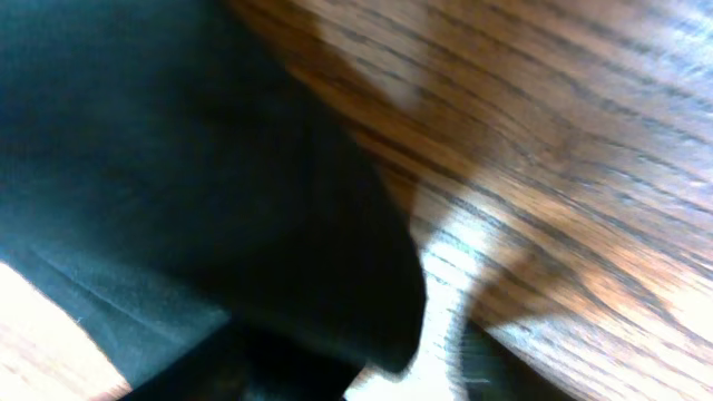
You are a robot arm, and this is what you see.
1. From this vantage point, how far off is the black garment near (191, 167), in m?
Approximately 0.091m
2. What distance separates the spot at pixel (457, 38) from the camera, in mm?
Approximately 67mm
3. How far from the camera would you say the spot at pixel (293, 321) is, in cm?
Approximately 9.7cm
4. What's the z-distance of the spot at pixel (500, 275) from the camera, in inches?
Approximately 3.4in
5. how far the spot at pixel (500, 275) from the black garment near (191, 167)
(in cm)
Approximately 8.1cm
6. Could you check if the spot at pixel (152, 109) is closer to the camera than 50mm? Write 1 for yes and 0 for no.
0
